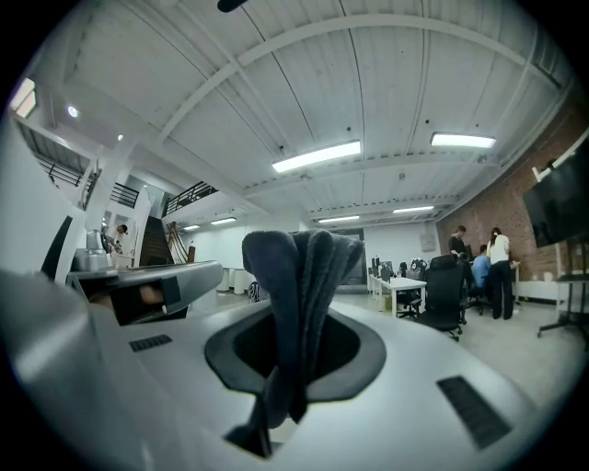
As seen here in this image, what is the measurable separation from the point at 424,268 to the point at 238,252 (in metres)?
4.838

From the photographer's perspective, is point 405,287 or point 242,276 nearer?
point 405,287

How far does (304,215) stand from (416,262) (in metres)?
3.489

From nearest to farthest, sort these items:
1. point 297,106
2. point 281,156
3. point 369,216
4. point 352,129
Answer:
point 297,106
point 352,129
point 281,156
point 369,216

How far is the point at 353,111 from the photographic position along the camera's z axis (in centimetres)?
132.4

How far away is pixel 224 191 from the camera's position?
2.737 m

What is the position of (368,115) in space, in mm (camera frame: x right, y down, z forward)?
(872, -1481, 1338)

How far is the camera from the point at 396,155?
6.349 feet

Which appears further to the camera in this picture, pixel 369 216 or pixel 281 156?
pixel 369 216

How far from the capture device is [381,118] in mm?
1338

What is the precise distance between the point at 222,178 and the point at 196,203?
7.584ft

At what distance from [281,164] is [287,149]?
1.468 ft

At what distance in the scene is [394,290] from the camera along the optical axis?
6.012ft

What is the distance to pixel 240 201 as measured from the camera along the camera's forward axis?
324.7 centimetres

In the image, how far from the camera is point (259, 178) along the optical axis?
8.898ft

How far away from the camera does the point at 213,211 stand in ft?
13.604

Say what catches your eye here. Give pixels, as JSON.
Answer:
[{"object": "dark cloth", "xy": [300, 276]}]

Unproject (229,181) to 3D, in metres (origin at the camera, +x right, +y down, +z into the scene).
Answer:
(-1.492, -1.097, 2.707)
